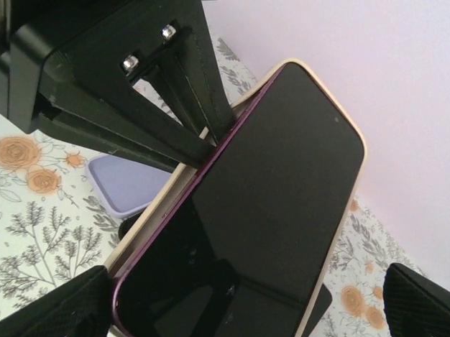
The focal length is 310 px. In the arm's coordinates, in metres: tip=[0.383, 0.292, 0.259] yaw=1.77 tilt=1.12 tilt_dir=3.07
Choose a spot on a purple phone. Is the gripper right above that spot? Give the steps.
Purple phone: at (217, 285)
Going straight down, the gripper lands at: (230, 296)
Error right in the picture ≈ -0.005 m
Error up in the picture ≈ 0.003 m
Picture right, in the arm's axes = (cos(yaw), sin(yaw)) = (cos(1.77), sin(1.77)) = (-0.198, 0.980)
Picture up, in the arm's axes = (-sin(yaw), cos(yaw)) = (-0.980, -0.198)
Move = error right × picture right + error up × picture up = -0.005 × (-0.198, 0.980) + 0.003 × (-0.980, -0.198) = (-0.002, -0.005) m
New position = tip + move = (0.383, 0.292) + (-0.002, -0.005) = (0.381, 0.287) m
Length of the move = √((-0.002)² + (-0.005)²) = 0.005 m
Lined up (within 0.02 m)? 0.005 < 0.02, so yes
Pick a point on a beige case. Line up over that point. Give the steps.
Beige case: at (147, 223)
Going straight down, the gripper lands at: (230, 296)
Error right in the picture ≈ -0.032 m
Error up in the picture ≈ 0.020 m
Picture right, in the arm's axes = (cos(yaw), sin(yaw)) = (cos(1.77), sin(1.77)) = (-0.198, 0.980)
Picture up, in the arm's axes = (-sin(yaw), cos(yaw)) = (-0.980, -0.198)
Move = error right × picture right + error up × picture up = -0.032 × (-0.198, 0.980) + 0.020 × (-0.980, -0.198) = (-0.013, -0.035) m
New position = tip + move = (0.383, 0.292) + (-0.013, -0.035) = (0.370, 0.257) m
Length of the move = √((-0.013)² + (-0.035)²) = 0.037 m
Lined up to begin with (within 0.02 m)? 0.037 ≥ 0.02, so no
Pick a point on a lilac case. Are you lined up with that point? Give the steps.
Lilac case: at (128, 182)
Going straight down, the gripper lands at: (230, 296)
Error right in the picture ≈ -0.034 m
Error up in the picture ≈ 0.167 m
Picture right, in the arm's axes = (cos(yaw), sin(yaw)) = (cos(1.77), sin(1.77)) = (-0.198, 0.980)
Picture up, in the arm's axes = (-sin(yaw), cos(yaw)) = (-0.980, -0.198)
Move = error right × picture right + error up × picture up = -0.034 × (-0.198, 0.980) + 0.167 × (-0.980, -0.198) = (-0.157, -0.066) m
New position = tip + move = (0.383, 0.292) + (-0.157, -0.066) = (0.226, 0.226) m
Length of the move = √((-0.157)² + (-0.066)²) = 0.170 m
Lined up (within 0.02 m)? 0.170 ≥ 0.02, so no
